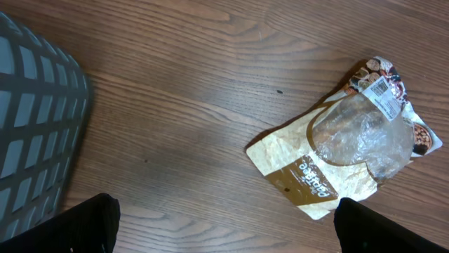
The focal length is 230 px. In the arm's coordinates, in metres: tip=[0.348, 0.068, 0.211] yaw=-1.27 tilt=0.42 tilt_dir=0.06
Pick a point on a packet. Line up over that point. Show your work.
Packet: at (331, 157)
Spot straight below the gripper: (208, 143)
Gap right in the picture ≈ 0.150 m
Gap up in the picture ≈ -0.012 m
Picture right, in the arm's axes = (cos(yaw), sin(yaw)) = (cos(-1.27), sin(-1.27)) = (0.296, -0.955)
Picture up, in the arm's axes = (-sin(yaw), cos(yaw)) = (0.955, 0.296)
Move = gap right · picture right + gap up · picture up = 0.150 · (0.296, -0.955) + (-0.012) · (0.955, 0.296) = (0.033, -0.147) m
New position = tip + move = (0.348, 0.068) + (0.033, -0.147) = (0.381, -0.079) m
Distance to move = √(0.033² + (-0.147)²) = 0.151 m
Already lined up (within 0.02 m)? 0.151 ≥ 0.02, so no
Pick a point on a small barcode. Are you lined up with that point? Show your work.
Small barcode: at (379, 88)
Spot straight below the gripper: (208, 143)
Gap right in the picture ≈ 0.217 m
Gap up in the picture ≈ 0.074 m
Picture right, in the arm's axes = (cos(yaw), sin(yaw)) = (cos(-1.27), sin(-1.27)) = (0.296, -0.955)
Picture up, in the arm's axes = (-sin(yaw), cos(yaw)) = (0.955, 0.296)
Move = gap right · picture right + gap up · picture up = 0.217 · (0.296, -0.955) + 0.074 · (0.955, 0.296) = (0.135, -0.185) m
New position = tip + move = (0.348, 0.068) + (0.135, -0.185) = (0.483, -0.117) m
Distance to move = √(0.135² + (-0.185)²) = 0.229 m
Lined up (within 0.02 m)? 0.229 ≥ 0.02, so no
